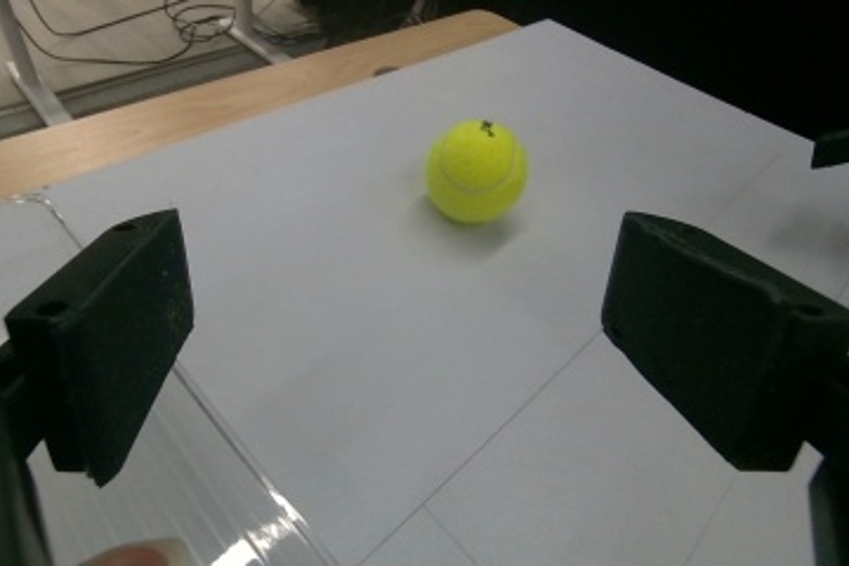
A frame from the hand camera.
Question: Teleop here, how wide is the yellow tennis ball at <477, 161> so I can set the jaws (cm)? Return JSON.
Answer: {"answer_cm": 6.2}

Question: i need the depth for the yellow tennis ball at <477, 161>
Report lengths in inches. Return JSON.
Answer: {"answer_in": 12.2}

